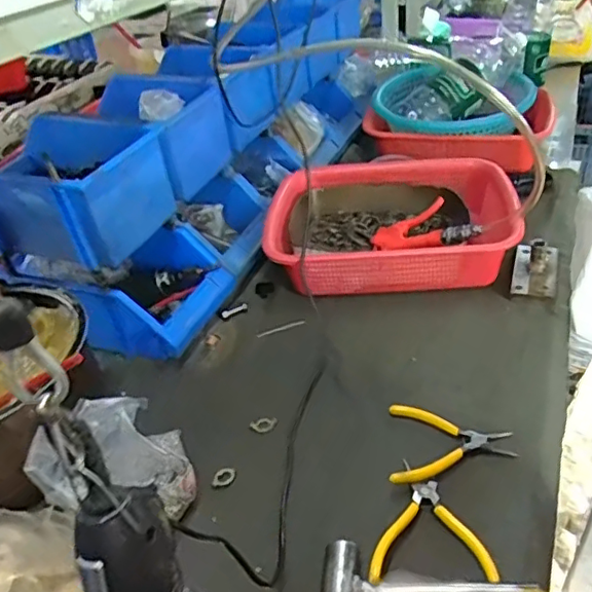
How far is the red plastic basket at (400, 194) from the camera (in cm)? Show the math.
Opposite edges: (263, 233), (525, 220)
Physical span parallel to the image plane ~ 39.6 cm
Apparent span = sqrt((525 - 263)**2 + (233 - 220)**2) = 262 px
Focal length ~ 590 px
Depth = focal length * physical span / apparent span = 590 * 39.6 / 262 = 89.2 cm
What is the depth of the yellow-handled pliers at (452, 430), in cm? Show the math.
Opposite edges: (389, 407), (517, 456)
Physical span parallel to the image plane ~ 14.4 cm
Apparent span = sqrt((517 - 389)**2 + (456 - 407)**2) = 137 px
Depth = focal length * physical span / apparent span = 590 * 14.4 / 137 = 62.0 cm
